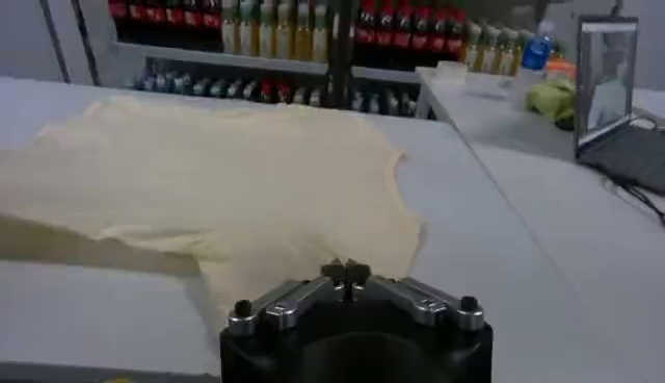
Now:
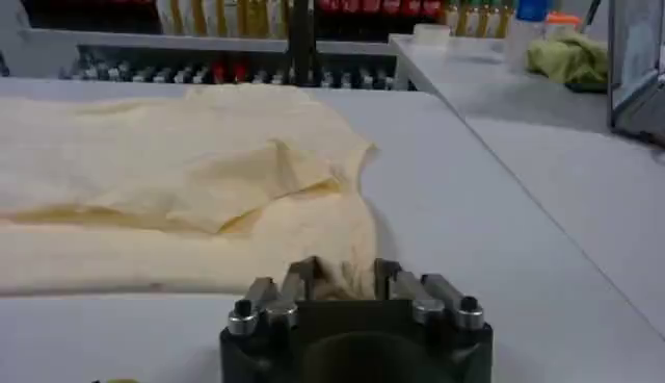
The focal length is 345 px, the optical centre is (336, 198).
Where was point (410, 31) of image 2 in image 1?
[434, 65]
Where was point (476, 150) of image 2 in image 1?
[475, 168]
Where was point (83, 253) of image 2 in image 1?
[246, 207]
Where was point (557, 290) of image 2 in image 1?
[510, 249]
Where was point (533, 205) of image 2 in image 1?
[507, 205]
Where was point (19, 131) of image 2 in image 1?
[173, 133]
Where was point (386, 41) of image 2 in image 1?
[412, 71]
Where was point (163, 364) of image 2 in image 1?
[306, 258]
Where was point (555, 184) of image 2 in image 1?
[525, 194]
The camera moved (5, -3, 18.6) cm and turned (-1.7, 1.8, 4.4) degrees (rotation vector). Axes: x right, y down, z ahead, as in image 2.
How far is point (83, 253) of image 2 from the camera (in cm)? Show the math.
Same point in image 1: (246, 207)
Lens distortion: small
Without the rotation = (246, 207) rotated by (1.7, -1.8, -4.4) degrees = (235, 204)
Disparity in x = 235 − 83 = 152 px
Pixels from centre = 235 − 336 = -101 px
Depth = (focal length × move right − pixels from centre × move ahead) / disparity = (345 × 5 − (-101) × 18.6) / 152 = (1725 − (-1878.6)) / 152 = 3603.6 / 152 = 23.7 cm
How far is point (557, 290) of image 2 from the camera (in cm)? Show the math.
Same point in image 1: (510, 249)
Lens distortion: small
Without the rotation = (510, 249) rotated by (1.7, -1.8, -4.4) degrees = (499, 225)
Disparity in y = 225 − 290 = -65 px
Pixels from centre = 225 − 198 = 27 px
Depth = (focal length × move down − pixels from centre × move ahead) / disparity = (345 × (-3) − 27 × 18.6) / (-65) = (-1035 − 502.2) / (-65) = -1537.2 / (-65) = 23.6 cm
